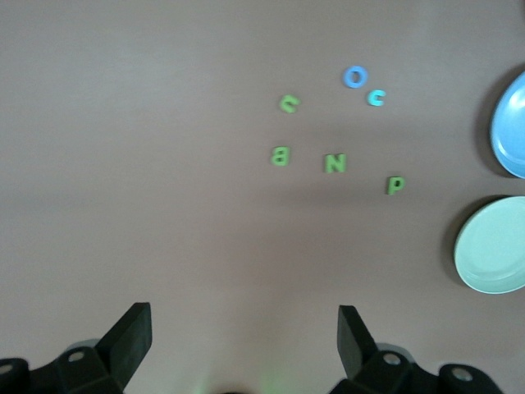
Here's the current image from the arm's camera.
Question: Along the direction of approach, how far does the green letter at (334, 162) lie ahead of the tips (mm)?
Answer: About 389 millimetres, forward only.

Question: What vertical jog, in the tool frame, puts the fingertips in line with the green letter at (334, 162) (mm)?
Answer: Go 94 millimetres up.

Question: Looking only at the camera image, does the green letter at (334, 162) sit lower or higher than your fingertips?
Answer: In the camera image, the green letter at (334, 162) appears higher than the fingertips.

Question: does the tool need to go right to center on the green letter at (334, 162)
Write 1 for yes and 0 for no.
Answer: 1

